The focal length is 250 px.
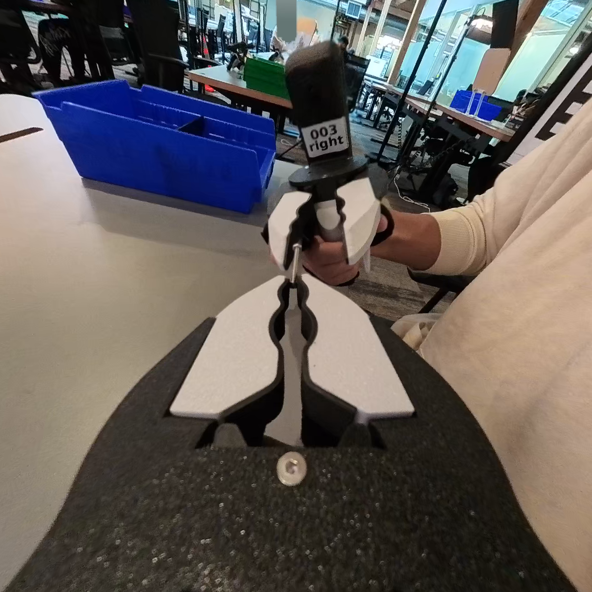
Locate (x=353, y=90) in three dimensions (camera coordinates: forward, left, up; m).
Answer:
(3.926, -0.909, 3.248)

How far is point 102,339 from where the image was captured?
21.8 centimetres

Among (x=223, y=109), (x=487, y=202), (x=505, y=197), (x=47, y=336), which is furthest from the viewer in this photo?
(x=223, y=109)

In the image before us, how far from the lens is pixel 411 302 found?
5.009ft

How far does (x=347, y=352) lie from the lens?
0.263 feet

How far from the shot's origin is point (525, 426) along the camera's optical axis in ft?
0.76

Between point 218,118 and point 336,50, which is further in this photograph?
point 218,118

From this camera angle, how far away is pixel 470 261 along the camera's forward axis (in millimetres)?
385

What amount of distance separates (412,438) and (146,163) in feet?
1.49

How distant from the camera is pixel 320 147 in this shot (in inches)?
9.26

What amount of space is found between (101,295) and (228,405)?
0.847 feet

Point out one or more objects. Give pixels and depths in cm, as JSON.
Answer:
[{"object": "blue divided bin", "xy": [160, 154], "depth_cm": 35.1}, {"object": "thin metal screw", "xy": [295, 262], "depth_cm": 16.5}, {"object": "pale table", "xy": [96, 288], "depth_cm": 25.4}]

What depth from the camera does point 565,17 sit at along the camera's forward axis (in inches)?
139.41

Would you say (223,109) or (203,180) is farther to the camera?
(223,109)

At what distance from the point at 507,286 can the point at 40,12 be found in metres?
3.85

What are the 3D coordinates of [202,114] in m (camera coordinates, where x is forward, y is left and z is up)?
(0.482, 0.182, 0.352)

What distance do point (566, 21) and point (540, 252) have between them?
623.0cm

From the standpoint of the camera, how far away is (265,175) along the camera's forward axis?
0.41m
